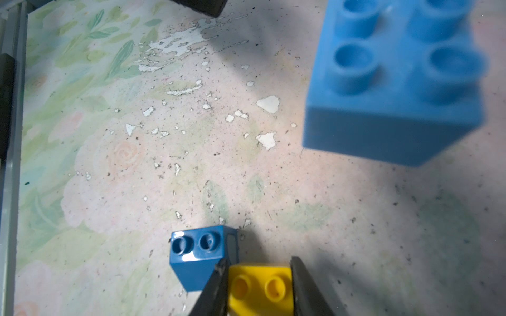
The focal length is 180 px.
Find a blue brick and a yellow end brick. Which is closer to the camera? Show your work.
Blue brick: at (199, 246), depth ≈ 9.5 cm
Yellow end brick: at (261, 291), depth ≈ 7.1 cm
Compare the depths: 7.1 < 9.5
Answer: yellow end brick
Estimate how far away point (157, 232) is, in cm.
13.5
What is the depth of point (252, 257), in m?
0.118
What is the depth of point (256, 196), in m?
0.132
